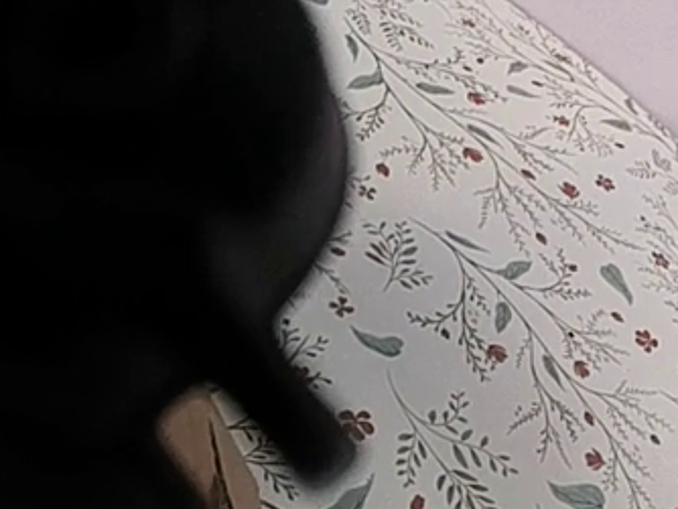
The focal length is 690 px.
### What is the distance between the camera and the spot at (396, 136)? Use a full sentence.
Judging by eye, the spot at (396, 136) is 471 millimeters from the camera.

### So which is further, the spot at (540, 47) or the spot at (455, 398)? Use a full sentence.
Of the spot at (540, 47) and the spot at (455, 398), the one sitting further away is the spot at (540, 47).

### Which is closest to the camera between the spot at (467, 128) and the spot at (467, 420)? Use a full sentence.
Looking at the spot at (467, 128) and the spot at (467, 420), the camera sits closer to the spot at (467, 420).

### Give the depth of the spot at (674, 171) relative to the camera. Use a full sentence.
The range from the camera to the spot at (674, 171) is 535 millimeters.

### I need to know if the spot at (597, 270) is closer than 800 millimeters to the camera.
yes

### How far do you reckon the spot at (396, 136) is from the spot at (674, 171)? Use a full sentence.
The vector from the spot at (396, 136) to the spot at (674, 171) has a length of 250 millimeters.

